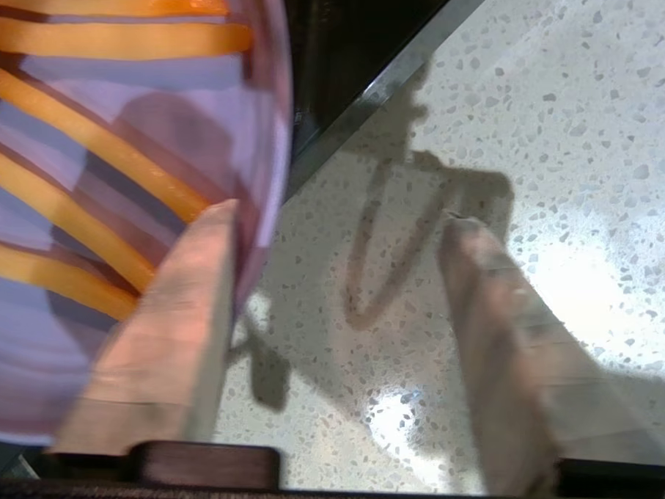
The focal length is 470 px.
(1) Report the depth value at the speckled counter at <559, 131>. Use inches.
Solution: 6.5 in
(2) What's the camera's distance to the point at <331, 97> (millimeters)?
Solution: 137 mm
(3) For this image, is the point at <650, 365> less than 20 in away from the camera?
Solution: Yes
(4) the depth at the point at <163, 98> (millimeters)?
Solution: 137 mm
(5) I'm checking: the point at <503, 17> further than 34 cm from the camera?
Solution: No
